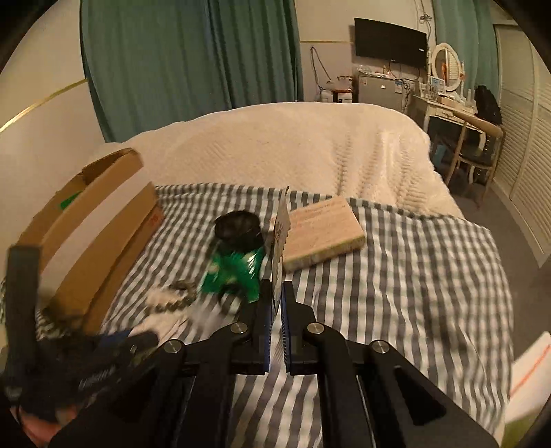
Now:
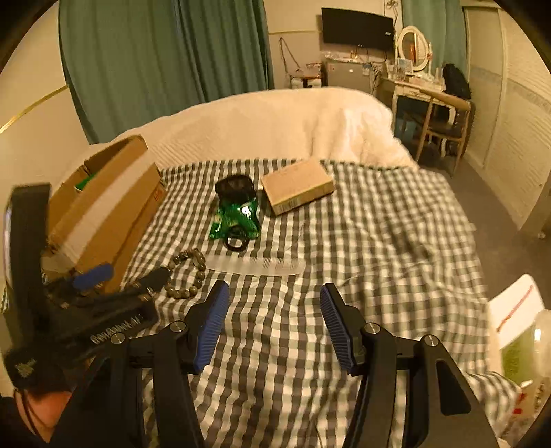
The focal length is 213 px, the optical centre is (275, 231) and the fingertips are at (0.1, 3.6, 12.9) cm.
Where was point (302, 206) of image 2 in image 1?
[321, 264]
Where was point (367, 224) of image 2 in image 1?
[399, 298]
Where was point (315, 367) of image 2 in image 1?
out of view
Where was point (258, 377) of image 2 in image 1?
out of view
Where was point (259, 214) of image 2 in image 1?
[266, 267]
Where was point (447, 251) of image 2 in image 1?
[485, 341]
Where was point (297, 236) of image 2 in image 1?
[310, 305]
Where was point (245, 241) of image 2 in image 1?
[243, 302]
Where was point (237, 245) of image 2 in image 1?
[233, 307]
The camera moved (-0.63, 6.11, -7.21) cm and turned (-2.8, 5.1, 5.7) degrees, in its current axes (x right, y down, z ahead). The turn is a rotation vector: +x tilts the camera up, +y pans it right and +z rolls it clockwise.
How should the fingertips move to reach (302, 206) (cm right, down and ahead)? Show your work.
Same point in image 1: (321, 264)
Lens distortion: small
Without the rotation = (321, 264) rotated by (2.8, -5.1, -5.7) degrees = (304, 249)
Shift in y = 249 - 206 = 43 px
Pixels from centre = 249 - 231 = 18 px
Depth = (focal length × move down - pixels from centre × move ahead) / shift = (213 × 6.11 - 18 × (-7.21)) / 43 = (1301.43 - (-129.78)) / 43 = 1431.21 / 43 = 33.3 cm
Right of the camera = (x - centre x) × depth / focal length = (302 - 275) × 33.3 / 213 = 4.2 cm
Down from the camera = (y - centre y) × depth / focal length = (206 - 231) × 33.3 / 213 = -3.9 cm
Offset = (right, down, depth) - fingertips = (4.2, -3.9, 33.3) - (0.1, 3.6, 12.9) = (4.1, -7.5, 20.4) cm
Between the fingers? no
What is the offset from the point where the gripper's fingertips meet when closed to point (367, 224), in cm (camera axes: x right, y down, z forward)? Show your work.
Same point in image 1: (399, 298)
Lens distortion: too large to triangulate
Depth ≈ 29.3 cm
Right of the camera ≈ 13.6 cm
Down from the camera ≈ -1.0 cm
Offset = (right, down, depth) - fingertips = (13.6, -1.0, 29.3) - (0.1, 3.6, 12.9) = (13.5, -4.6, 16.4) cm
Between the fingers? no
